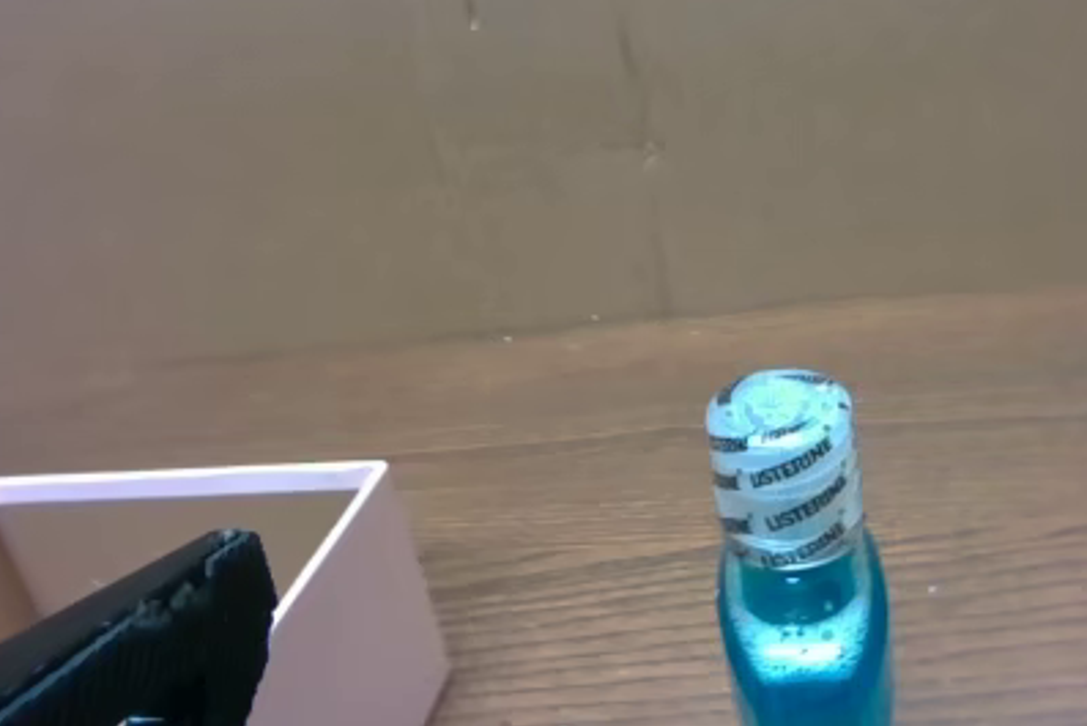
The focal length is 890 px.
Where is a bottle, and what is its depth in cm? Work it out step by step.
Location: (800, 571)
Endpoints: (721, 567), (879, 558)
Apparent size = √((879 − 721)² + (567 − 558)²) = 158 px
Real size ≈ 3.5 cm
Depth = focal length × real size ÷ apparent size = 890 × 3.5 ÷ 158 = 19.7 cm
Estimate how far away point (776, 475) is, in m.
0.177
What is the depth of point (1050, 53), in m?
0.554
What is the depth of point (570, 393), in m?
0.572
